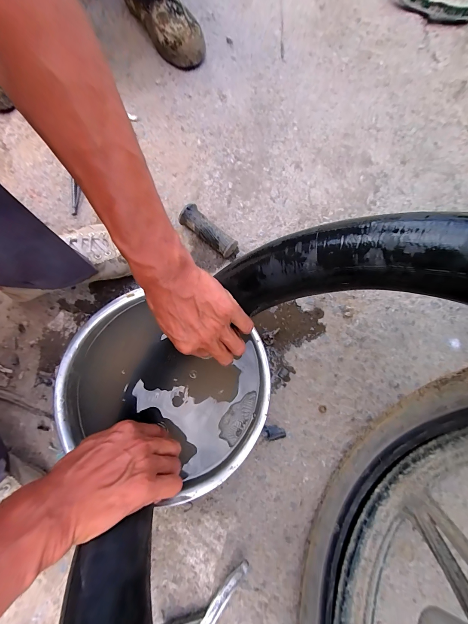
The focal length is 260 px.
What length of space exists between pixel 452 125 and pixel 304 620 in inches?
36.06

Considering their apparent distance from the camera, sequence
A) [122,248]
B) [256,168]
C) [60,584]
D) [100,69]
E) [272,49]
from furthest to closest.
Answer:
1. [272,49]
2. [256,168]
3. [60,584]
4. [122,248]
5. [100,69]

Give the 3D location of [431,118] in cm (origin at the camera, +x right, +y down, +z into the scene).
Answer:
(43.3, -42.4, 57.9)

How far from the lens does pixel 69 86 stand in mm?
184

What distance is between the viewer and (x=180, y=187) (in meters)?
0.531

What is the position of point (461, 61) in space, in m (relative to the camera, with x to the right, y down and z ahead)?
(0.544, -0.600, 0.632)

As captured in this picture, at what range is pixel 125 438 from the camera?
285mm

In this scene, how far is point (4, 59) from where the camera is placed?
0.173 metres

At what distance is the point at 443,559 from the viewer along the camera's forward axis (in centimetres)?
27.7

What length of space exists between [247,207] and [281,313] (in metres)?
0.220

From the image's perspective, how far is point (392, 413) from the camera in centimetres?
35.7

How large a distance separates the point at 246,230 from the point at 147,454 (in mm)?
392

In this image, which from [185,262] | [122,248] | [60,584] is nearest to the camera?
[122,248]

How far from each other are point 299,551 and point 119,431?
33.0 cm

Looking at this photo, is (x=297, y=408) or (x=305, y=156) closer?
(x=297, y=408)

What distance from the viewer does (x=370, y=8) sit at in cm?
63.2

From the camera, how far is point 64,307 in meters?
0.468

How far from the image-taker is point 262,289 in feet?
0.950

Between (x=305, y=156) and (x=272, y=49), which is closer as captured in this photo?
(x=305, y=156)

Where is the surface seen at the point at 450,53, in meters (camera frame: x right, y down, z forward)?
(0.520, -0.621, 0.635)

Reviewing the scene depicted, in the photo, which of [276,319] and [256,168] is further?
[256,168]

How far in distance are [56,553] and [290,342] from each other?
1.221ft

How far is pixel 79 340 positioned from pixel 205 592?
0.400 meters
